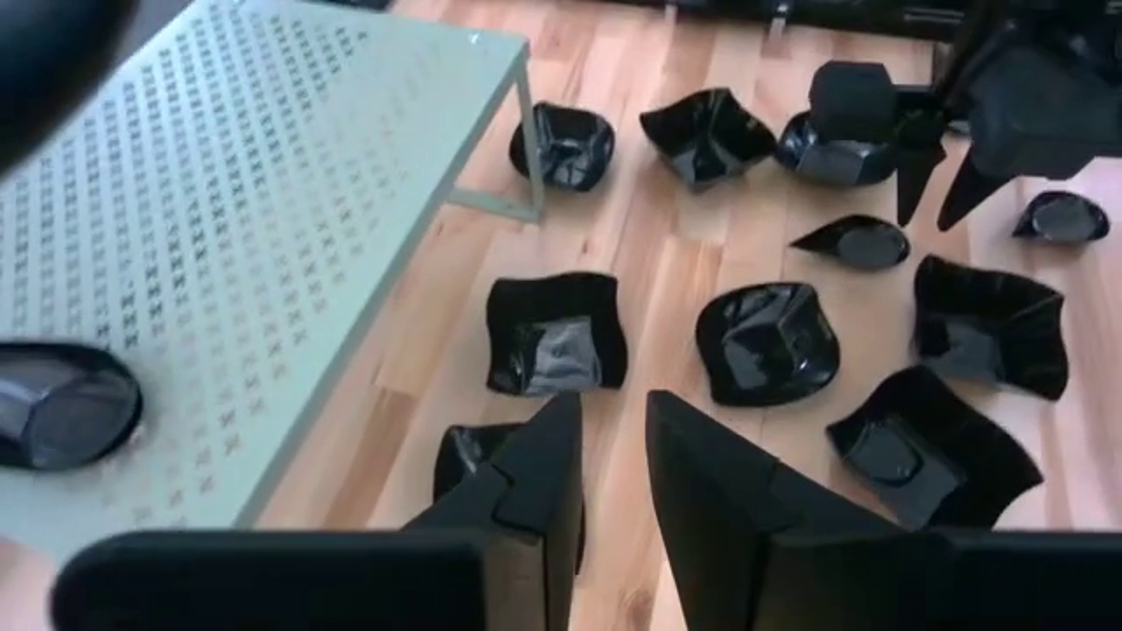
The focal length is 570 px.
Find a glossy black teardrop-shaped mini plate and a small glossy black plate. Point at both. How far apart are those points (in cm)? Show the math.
Glossy black teardrop-shaped mini plate: at (768, 349), depth ~ 36.7 cm
Small glossy black plate: at (987, 340), depth ~ 36.6 cm
Offset in the image plane ~ 14.4 cm
Depth offset = 36.7 - 36.6 = 0.1 cm
Straight-line distance = sqrt(offset in the image plane**2 + depth offset**2) = sqrt(14.4**2 + 0.1**2) = 14.4 cm
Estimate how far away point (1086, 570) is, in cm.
3.5
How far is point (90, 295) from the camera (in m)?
0.254
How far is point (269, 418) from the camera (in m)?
0.217
